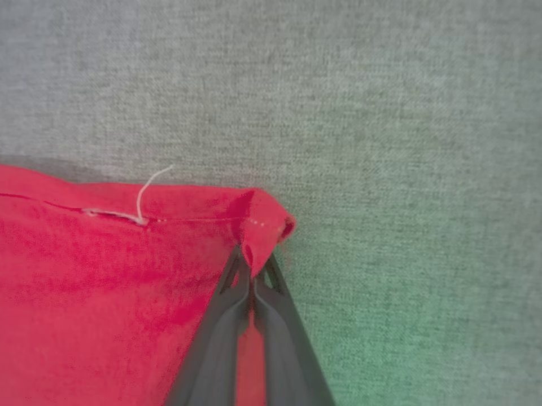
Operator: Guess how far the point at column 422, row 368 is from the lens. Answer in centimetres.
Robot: Approximately 9.9 cm.
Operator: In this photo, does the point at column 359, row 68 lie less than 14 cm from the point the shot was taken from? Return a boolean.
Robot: true
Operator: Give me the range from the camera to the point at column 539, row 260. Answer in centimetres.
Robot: Its depth is about 9.4 cm.
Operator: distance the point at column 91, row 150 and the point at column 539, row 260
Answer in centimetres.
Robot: Straight line: 15.8 cm.
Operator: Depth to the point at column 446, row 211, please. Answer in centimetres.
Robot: The point at column 446, row 211 sits about 9.3 cm away.
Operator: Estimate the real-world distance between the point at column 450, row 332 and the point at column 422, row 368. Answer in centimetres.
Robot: Around 1.6 cm.
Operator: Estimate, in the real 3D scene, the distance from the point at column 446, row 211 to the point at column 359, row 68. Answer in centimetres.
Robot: It's about 5.4 cm.
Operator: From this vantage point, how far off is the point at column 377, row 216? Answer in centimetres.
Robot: 9.4 cm from the camera.
